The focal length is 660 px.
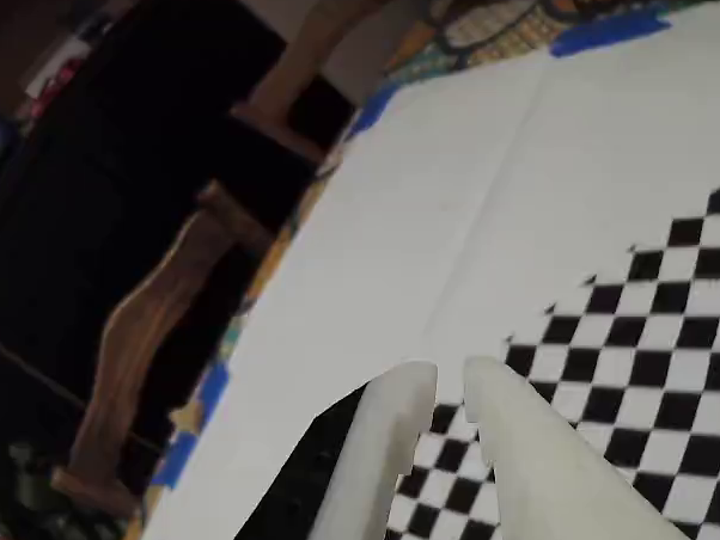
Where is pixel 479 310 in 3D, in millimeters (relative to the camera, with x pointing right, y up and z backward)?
(71, -24, -388)

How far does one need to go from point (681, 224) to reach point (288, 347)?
0.33 meters

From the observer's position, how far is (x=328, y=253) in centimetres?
57.1

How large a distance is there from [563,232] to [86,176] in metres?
0.94

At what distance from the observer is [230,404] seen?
1.784ft

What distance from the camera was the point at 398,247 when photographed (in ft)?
1.62

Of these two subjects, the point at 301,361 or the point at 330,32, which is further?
the point at 330,32

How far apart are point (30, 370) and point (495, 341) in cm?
87.3

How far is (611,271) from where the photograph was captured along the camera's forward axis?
0.33 meters

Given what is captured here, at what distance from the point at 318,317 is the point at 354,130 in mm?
262

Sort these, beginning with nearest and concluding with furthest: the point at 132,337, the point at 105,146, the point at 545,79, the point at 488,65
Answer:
the point at 545,79
the point at 488,65
the point at 132,337
the point at 105,146

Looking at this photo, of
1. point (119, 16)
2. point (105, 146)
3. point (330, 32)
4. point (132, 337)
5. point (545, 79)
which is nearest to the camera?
point (545, 79)

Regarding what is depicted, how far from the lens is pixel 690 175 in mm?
320

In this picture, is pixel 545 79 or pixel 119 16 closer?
pixel 545 79

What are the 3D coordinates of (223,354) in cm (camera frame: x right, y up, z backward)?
(-13.1, -8.0, -60.8)

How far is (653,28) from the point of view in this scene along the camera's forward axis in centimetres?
42.3

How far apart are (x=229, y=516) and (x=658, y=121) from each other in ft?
1.33

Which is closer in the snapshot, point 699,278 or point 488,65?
point 699,278

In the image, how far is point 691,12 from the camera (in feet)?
1.31

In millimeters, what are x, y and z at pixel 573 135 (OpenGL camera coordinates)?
(144, 92, -420)

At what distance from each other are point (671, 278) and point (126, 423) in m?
0.55

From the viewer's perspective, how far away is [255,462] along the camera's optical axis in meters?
0.47

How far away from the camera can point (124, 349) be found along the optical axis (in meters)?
0.63
